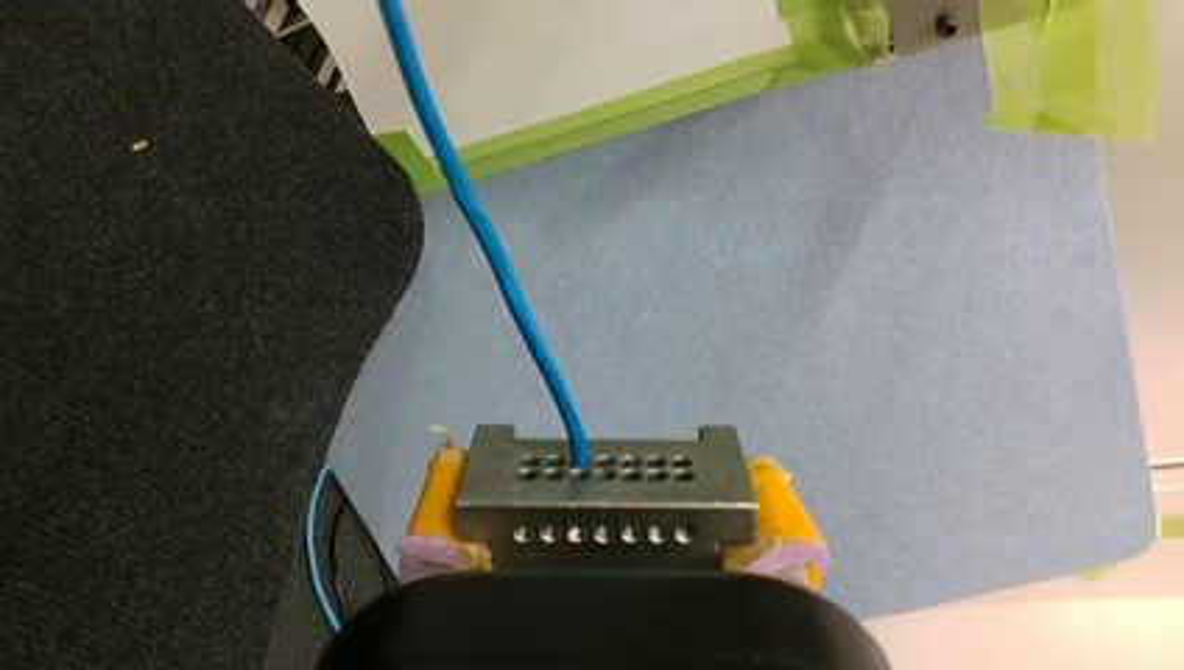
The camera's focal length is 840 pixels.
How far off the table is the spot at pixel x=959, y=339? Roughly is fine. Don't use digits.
Zero centimetres.
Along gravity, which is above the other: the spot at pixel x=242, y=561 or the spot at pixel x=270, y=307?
The spot at pixel x=242, y=561.
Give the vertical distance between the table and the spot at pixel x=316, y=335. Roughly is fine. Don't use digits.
Thirteen centimetres.
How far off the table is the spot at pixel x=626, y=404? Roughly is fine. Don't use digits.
Five centimetres.
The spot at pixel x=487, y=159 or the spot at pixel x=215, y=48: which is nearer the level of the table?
The spot at pixel x=487, y=159.
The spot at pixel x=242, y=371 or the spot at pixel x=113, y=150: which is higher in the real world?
The spot at pixel x=242, y=371.
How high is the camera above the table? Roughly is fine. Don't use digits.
Thirty-nine centimetres.
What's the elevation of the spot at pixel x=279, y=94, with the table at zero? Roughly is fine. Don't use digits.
Two centimetres.
